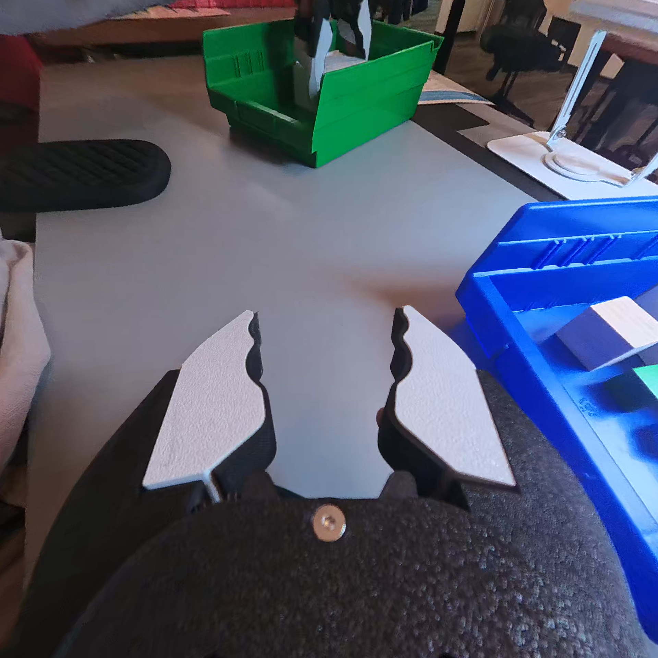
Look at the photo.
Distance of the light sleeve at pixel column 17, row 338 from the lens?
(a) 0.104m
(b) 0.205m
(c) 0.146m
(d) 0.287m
b
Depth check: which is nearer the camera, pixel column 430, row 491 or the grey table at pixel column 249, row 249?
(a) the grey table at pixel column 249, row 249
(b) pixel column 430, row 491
b
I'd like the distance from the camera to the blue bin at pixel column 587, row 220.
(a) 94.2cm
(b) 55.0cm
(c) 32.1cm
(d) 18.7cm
d
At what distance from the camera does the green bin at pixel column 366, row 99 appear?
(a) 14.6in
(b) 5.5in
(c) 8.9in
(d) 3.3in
a
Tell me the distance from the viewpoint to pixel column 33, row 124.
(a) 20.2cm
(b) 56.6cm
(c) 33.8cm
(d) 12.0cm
b
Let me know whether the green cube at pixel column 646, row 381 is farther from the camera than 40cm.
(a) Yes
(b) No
b
